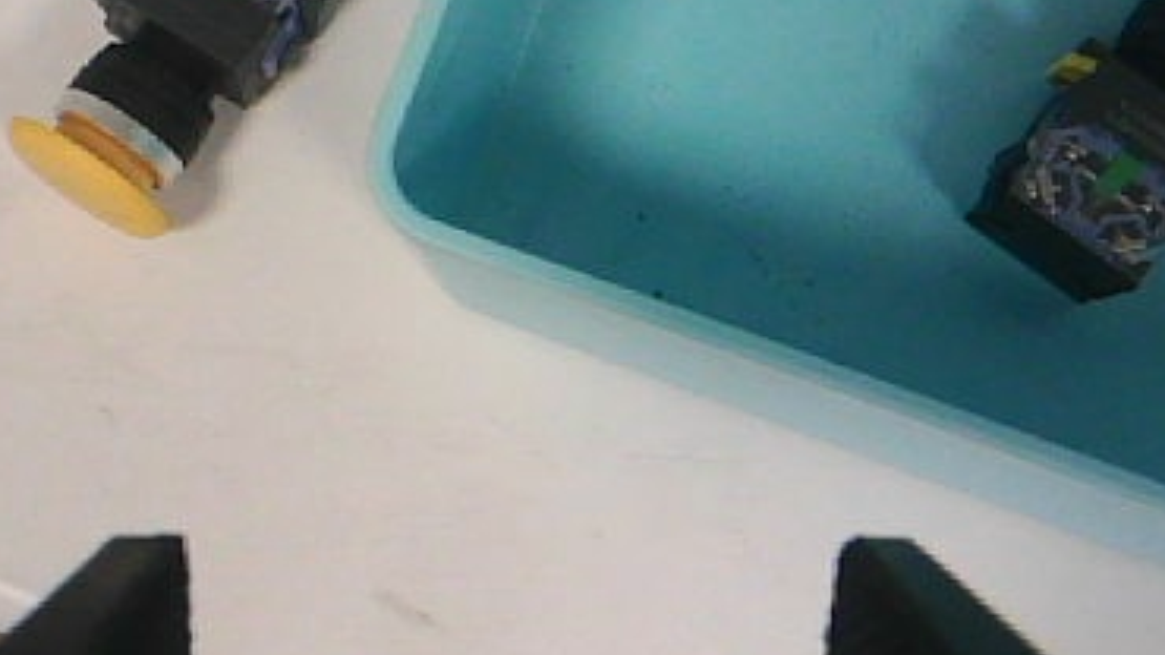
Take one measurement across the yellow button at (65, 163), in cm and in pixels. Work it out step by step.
Actual span ≈ 3.8 cm
Edge pixels: (10, 124), (161, 232)
Span in pixels = sqrt((161 - 10)^2 + (232 - 124)^2) = 186 px
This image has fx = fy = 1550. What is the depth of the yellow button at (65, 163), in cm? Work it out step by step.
Depth = focal length * actual span / span in pixels = 1550 * 3.8 / 186 = 31.7 cm
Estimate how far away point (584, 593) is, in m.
0.33
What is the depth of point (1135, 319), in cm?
34.1
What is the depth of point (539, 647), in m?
0.33
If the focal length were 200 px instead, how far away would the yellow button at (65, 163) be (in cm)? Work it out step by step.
Depth = focal length * actual span / span in pixels = 200 * 3.8 / 186 = 4.1 cm
